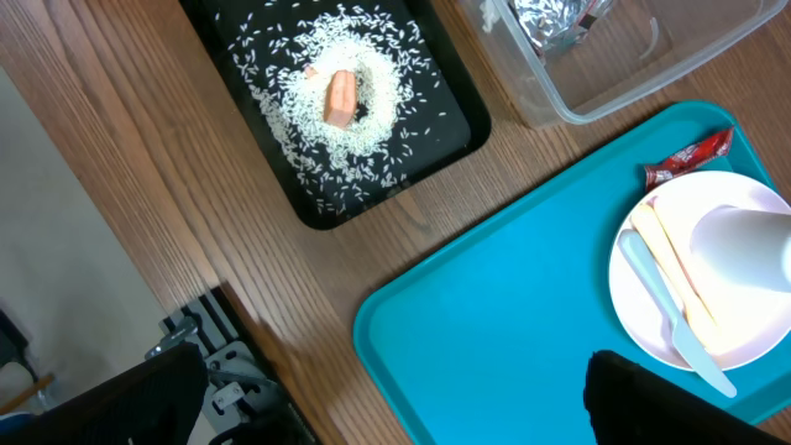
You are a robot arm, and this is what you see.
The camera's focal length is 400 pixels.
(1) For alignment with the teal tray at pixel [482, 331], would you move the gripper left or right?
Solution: right
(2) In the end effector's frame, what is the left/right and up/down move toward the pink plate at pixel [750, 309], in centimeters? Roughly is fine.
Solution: right: 34 centimeters; down: 17 centimeters
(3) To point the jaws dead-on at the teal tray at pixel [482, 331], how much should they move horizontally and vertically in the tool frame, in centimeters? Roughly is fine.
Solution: right: 8 centimeters; down: 19 centimeters
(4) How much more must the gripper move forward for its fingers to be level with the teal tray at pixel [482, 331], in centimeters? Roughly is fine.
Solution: approx. 23 centimeters
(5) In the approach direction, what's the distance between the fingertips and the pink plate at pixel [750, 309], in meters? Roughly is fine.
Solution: approx. 0.23 meters
